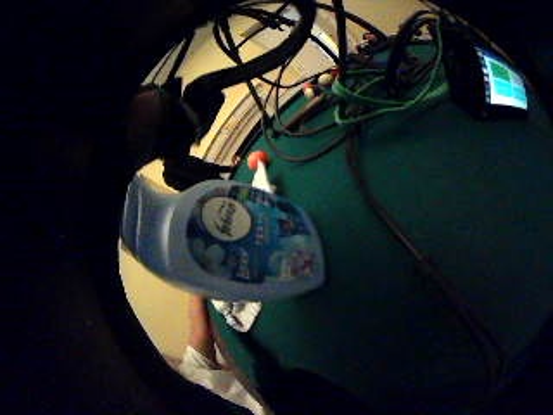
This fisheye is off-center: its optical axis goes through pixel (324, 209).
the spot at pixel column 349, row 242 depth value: 0.119 meters
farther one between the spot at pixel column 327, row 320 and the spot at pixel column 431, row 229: the spot at pixel column 327, row 320
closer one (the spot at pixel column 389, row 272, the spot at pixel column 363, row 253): the spot at pixel column 389, row 272
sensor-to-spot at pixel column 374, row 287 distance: 0.089 meters
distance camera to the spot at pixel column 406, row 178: 0.103 meters
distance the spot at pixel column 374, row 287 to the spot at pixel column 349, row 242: 0.044 meters
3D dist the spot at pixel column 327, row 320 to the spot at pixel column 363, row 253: 0.070 meters
